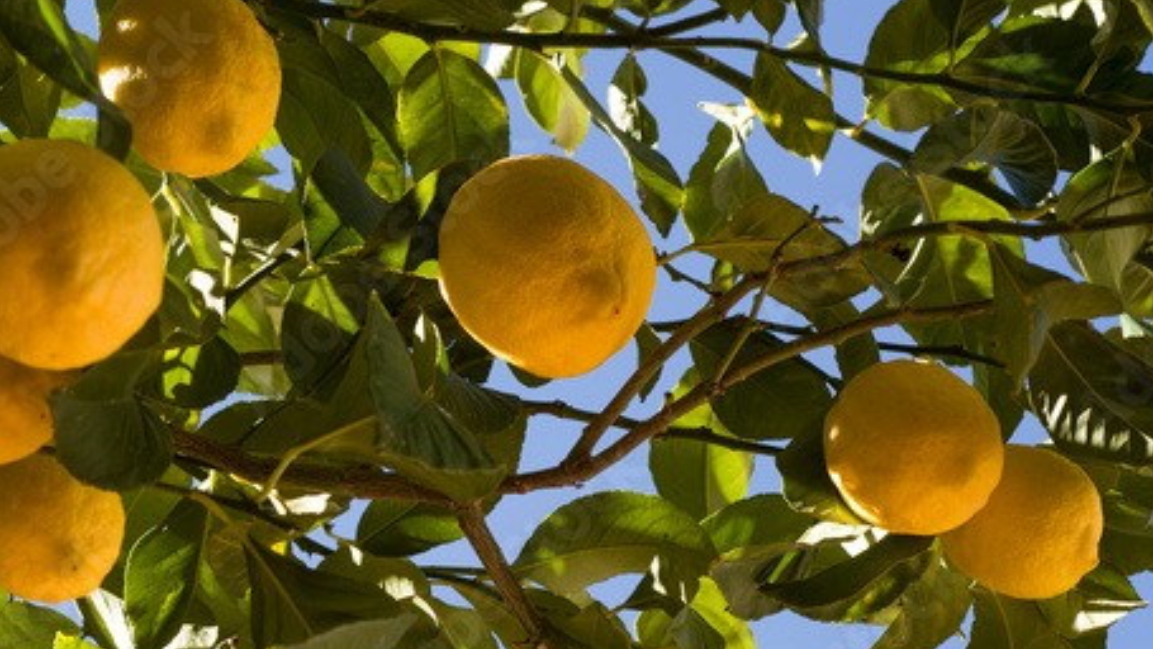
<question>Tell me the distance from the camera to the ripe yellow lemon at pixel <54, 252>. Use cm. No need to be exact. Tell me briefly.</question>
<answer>The depth is 71 centimetres.</answer>
